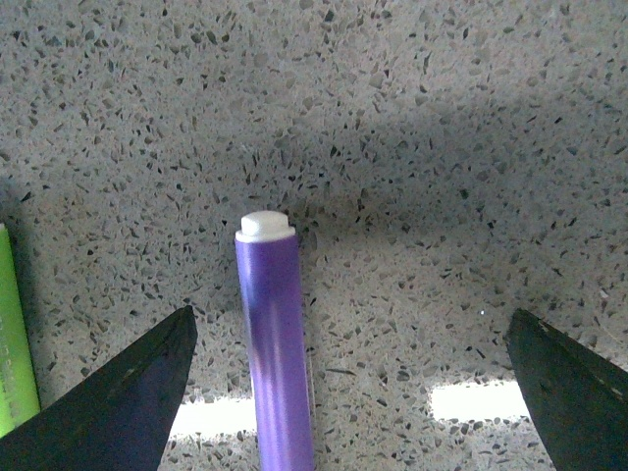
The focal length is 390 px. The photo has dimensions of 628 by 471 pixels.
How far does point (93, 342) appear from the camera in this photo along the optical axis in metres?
0.12

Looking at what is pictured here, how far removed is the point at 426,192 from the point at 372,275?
0.03 meters

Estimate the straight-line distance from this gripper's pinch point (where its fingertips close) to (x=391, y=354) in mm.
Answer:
16

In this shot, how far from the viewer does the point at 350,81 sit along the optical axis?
0.10 m

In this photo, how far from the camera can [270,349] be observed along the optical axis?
0.324 ft

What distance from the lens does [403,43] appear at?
0.09 metres

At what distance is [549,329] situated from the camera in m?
0.10

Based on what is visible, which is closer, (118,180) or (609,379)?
(609,379)

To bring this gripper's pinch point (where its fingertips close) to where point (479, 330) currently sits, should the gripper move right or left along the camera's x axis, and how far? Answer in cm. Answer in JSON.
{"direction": "right", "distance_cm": 3.5}

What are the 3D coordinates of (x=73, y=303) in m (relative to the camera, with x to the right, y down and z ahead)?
(-0.070, 0.018, 0.113)

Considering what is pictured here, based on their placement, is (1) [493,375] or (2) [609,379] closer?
(2) [609,379]

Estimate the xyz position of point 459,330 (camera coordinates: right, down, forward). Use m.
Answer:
(0.039, 0.024, 0.104)

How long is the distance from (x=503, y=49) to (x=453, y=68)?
12mm

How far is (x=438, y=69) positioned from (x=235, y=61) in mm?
50

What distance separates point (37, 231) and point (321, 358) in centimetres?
8.9

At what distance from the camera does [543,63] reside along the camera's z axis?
0.09 meters

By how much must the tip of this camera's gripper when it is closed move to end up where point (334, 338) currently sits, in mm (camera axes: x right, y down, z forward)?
(-3, 5, 6)

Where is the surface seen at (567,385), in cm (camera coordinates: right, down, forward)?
(5.4, 3.1, 8.2)

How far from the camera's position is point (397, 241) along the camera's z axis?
4.01 inches

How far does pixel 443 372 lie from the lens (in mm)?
106

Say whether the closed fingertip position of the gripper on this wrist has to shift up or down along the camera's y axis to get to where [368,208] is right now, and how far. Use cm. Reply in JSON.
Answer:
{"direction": "up", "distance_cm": 3.0}

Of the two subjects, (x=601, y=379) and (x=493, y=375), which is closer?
(x=601, y=379)

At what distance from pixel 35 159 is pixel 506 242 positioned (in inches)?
5.08

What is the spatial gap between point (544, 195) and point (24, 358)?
150 mm

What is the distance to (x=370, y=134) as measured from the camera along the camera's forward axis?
0.10m
